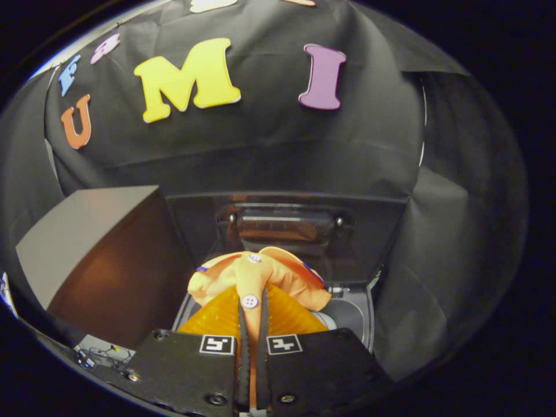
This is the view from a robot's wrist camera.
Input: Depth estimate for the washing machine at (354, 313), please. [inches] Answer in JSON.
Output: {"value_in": 11}
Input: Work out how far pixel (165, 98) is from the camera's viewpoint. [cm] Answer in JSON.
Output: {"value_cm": 43}
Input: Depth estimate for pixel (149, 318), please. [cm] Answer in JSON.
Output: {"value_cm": 21}
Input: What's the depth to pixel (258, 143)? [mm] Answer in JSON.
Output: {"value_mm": 576}
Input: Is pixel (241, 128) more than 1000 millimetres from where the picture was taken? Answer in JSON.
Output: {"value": false}
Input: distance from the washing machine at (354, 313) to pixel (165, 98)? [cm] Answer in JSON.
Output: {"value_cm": 85}
